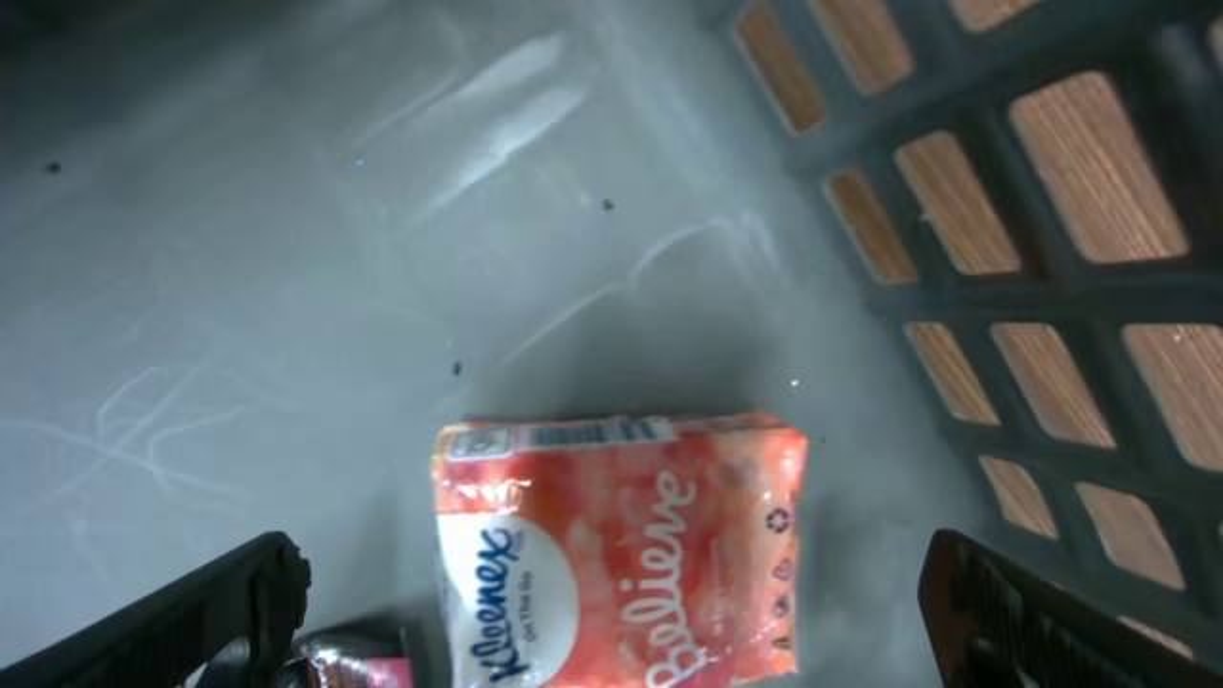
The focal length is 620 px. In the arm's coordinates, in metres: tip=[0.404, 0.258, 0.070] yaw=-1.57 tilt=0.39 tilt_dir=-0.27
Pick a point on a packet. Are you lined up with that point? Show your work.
Packet: pixel (618, 524)
Spot straight below the gripper: (594, 517)
Offset right in the image ≈ 0.004 m
Offset up in the image ≈ -0.002 m
Image right, in the arm's axes = (cos(yaw), sin(yaw)) = (cos(-1.57), sin(-1.57)) = (0.001, -1.000)
Image up, in the arm's axes = (-sin(yaw), cos(yaw)) = (1.000, 0.001)
Move = offset right * image right + offset up * image up = 0.004 * (0.001, -1.000) + (-0.002) * (1.000, 0.001) = (-0.002, -0.004) m
Goal = tip + move = (0.404, 0.258) + (-0.002, -0.004) = (0.402, 0.254) m
Length of the move = sqrt((-0.002)^2 + (-0.004)^2) = 0.004 m
Lined up (within 0.02 m)? 0.004 < 0.02, so yes
